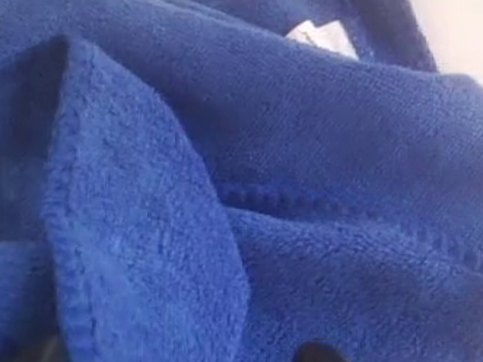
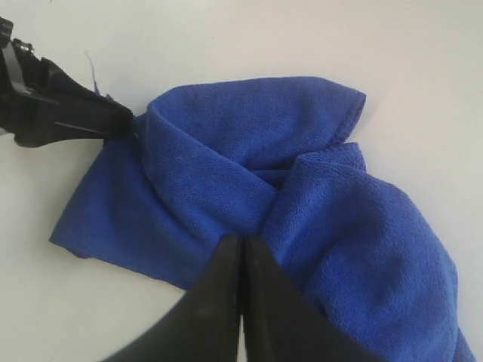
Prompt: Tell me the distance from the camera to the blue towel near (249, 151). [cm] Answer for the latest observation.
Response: ~26.7 cm.

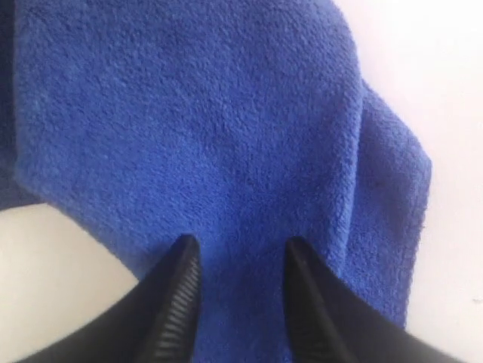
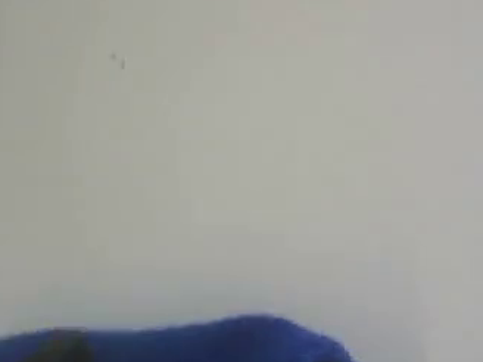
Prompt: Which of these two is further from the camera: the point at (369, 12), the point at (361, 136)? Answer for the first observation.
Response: The point at (369, 12).

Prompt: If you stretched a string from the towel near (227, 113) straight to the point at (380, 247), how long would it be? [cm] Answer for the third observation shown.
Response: ~7.4 cm.

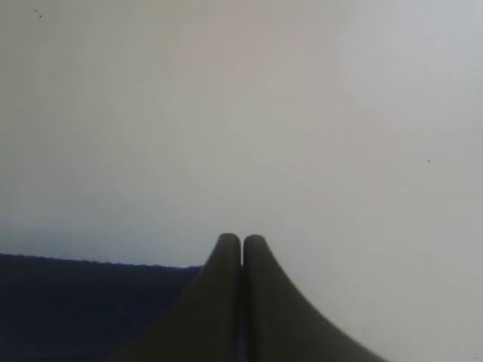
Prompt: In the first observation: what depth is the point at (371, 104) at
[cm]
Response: ~19.7 cm.

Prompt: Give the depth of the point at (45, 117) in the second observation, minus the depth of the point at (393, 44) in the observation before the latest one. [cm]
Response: -6.1 cm.

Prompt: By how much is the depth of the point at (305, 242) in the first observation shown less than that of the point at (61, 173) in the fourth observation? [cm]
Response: 10.7 cm.

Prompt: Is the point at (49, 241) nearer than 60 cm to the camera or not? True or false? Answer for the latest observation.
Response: True.

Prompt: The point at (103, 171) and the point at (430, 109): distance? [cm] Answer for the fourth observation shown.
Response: ~12.8 cm.

